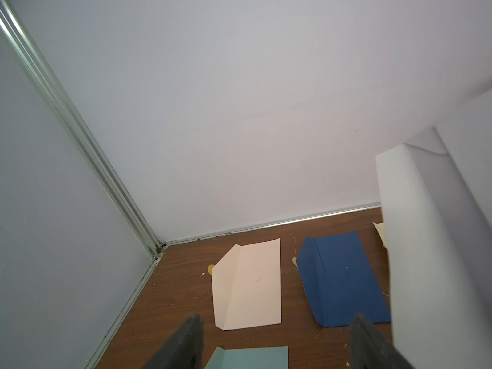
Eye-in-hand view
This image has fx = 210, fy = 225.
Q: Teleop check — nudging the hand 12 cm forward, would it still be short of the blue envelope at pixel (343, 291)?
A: yes
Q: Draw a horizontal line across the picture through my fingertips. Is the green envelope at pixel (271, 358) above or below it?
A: below
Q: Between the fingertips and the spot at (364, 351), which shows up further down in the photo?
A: the spot at (364, 351)
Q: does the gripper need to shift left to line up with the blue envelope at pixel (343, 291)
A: no
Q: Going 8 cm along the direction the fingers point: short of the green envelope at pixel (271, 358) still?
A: yes
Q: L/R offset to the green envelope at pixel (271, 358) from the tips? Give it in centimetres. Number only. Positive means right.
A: -0.5
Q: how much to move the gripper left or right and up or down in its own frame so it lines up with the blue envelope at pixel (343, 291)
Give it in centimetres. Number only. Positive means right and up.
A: [12.9, -23.1]
